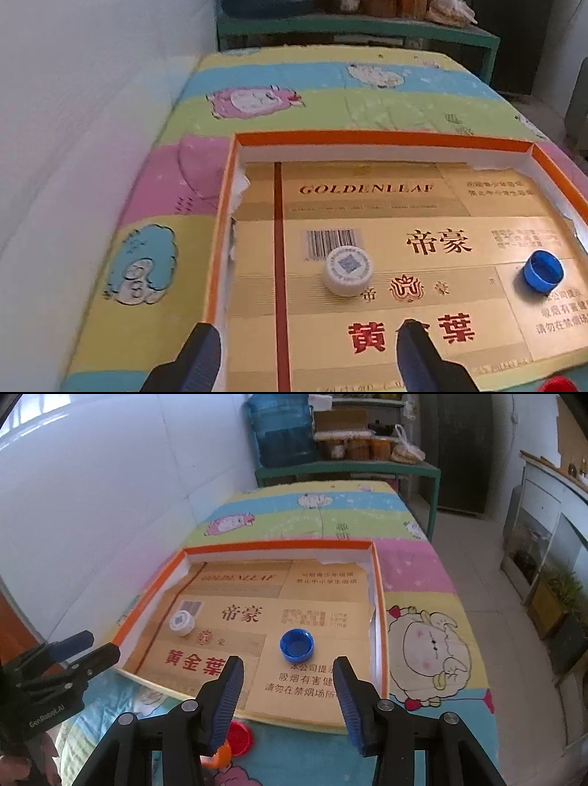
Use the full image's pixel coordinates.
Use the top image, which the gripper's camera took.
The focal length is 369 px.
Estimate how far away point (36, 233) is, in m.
0.17
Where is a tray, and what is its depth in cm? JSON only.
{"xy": [435, 142], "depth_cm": 32.1}
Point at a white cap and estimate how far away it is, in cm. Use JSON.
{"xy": [347, 270], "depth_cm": 21.4}
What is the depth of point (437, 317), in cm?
20.9
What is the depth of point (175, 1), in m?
0.43
